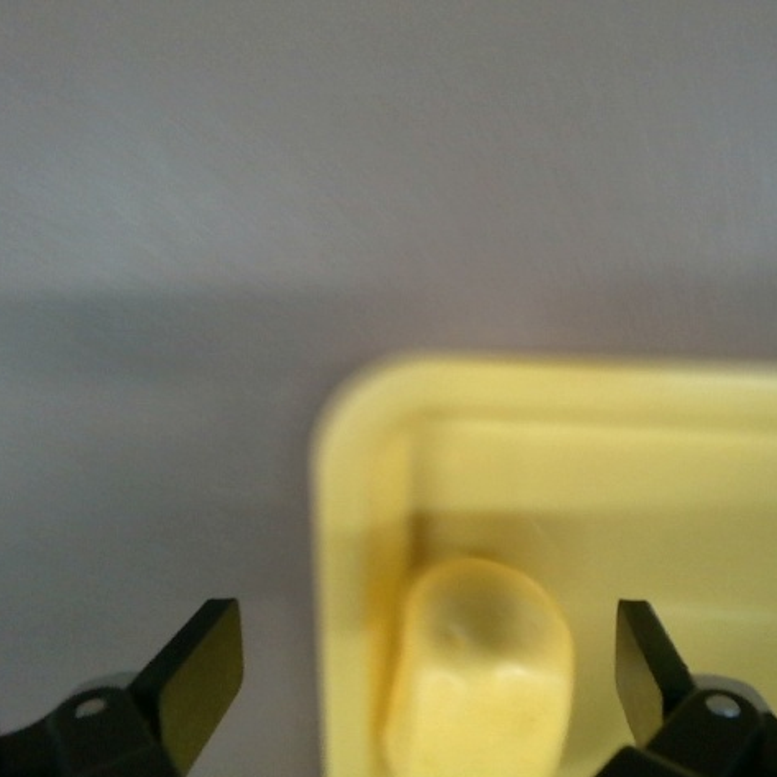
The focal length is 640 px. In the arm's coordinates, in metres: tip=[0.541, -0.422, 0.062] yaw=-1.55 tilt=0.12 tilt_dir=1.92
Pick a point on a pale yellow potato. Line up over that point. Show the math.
Pale yellow potato: at (477, 672)
Where the gripper would land: (462, 548)
Error right in the picture ≈ 0.008 m
Error up in the picture ≈ -0.027 m
Picture right, in the arm's axes = (cos(yaw), sin(yaw)) = (cos(-1.55), sin(-1.55)) = (0.021, -1.000)
Picture up, in the arm's axes = (-sin(yaw), cos(yaw)) = (1.000, 0.021)
Move = error right * picture right + error up * picture up = 0.008 * (0.021, -1.000) + (-0.027) * (1.000, 0.021) = (-0.027, -0.009) m
Target = tip + move = (0.541, -0.422) + (-0.027, -0.009) = (0.514, -0.431) m
Length of the move = sqrt((-0.027)^2 + (-0.009)^2) = 0.028 m
Lined up already (within 0.02 m)? 0.028 >= 0.02, so no
